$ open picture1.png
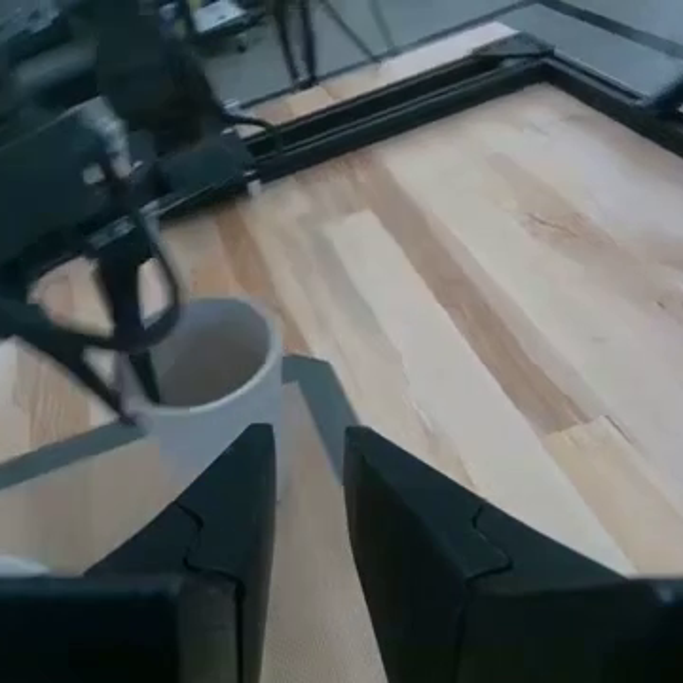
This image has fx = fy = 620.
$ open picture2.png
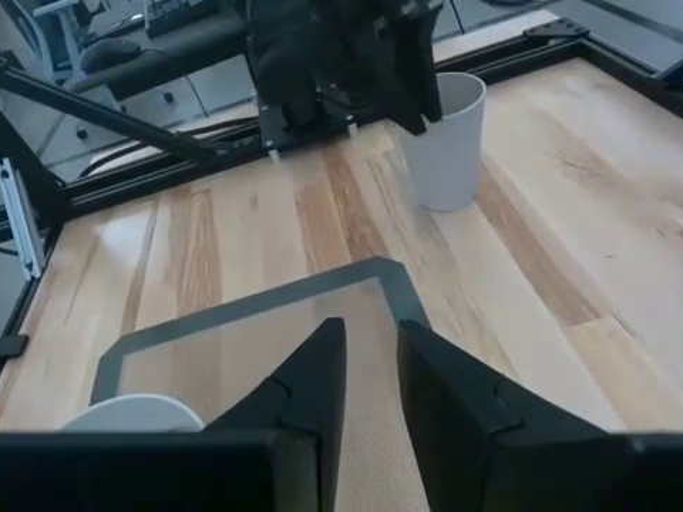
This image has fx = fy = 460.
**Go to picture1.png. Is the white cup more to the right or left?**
left

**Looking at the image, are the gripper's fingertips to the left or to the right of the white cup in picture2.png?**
left

